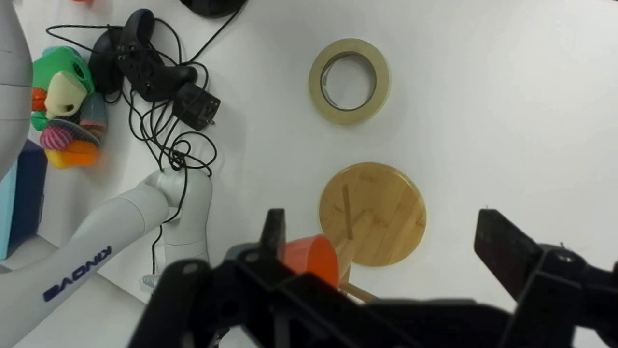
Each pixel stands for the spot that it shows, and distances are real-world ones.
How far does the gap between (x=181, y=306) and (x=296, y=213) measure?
0.48 m

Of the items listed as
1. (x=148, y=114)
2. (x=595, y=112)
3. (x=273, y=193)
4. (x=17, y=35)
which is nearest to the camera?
(x=17, y=35)

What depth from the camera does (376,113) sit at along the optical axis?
50.5 cm

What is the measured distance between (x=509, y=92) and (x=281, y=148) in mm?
324

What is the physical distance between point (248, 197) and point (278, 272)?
0.50 metres

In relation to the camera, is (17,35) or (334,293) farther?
(17,35)

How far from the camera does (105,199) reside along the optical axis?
2.314 feet

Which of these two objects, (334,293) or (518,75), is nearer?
(334,293)

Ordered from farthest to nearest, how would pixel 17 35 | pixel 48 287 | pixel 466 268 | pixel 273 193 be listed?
pixel 273 193 > pixel 466 268 > pixel 48 287 > pixel 17 35

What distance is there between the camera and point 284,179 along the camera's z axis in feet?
1.87

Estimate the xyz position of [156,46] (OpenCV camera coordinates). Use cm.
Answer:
(-26.5, -22.2, 61.3)

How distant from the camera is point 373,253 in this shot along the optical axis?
20.78 inches

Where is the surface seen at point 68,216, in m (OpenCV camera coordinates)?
(-0.511, 0.089, 0.751)

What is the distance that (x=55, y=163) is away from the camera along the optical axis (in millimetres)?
649

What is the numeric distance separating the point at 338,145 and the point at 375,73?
11.6 centimetres

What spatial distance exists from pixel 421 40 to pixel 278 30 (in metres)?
0.21

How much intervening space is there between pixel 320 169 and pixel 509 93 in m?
0.27

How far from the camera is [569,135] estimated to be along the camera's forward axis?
0.43 metres

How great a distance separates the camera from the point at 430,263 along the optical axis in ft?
1.70

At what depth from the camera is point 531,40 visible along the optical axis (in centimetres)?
42.9

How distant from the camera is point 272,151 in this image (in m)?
0.57

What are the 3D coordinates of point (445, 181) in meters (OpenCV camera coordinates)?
(0.188, 0.009, 0.491)

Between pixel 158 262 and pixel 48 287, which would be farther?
pixel 158 262
